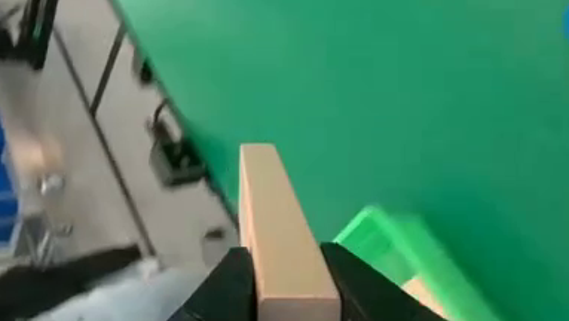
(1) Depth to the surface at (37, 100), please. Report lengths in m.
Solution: Approx. 2.917 m
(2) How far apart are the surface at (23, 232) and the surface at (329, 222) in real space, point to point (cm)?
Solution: Approx. 299.6 cm
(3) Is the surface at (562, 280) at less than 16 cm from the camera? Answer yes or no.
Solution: No
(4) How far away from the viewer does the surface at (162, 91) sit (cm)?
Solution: Approx. 55.2 cm
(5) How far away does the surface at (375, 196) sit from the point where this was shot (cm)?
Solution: Approx. 36.1 cm
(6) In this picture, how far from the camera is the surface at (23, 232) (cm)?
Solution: Approx. 284.1 cm
